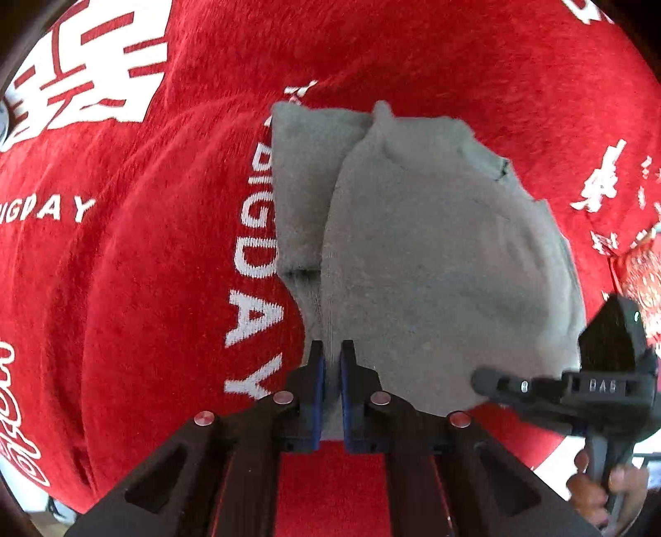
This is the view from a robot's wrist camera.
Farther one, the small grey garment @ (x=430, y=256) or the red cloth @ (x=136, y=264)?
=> The small grey garment sits farther back.
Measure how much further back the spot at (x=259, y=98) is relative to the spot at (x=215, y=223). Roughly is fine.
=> 4 cm.
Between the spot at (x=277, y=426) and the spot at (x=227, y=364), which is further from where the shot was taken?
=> The spot at (x=227, y=364).
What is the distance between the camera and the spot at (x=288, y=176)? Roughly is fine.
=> The camera is 16 cm from the spot at (x=288, y=176).
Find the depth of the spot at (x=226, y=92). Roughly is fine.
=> I'd estimate 19 cm.
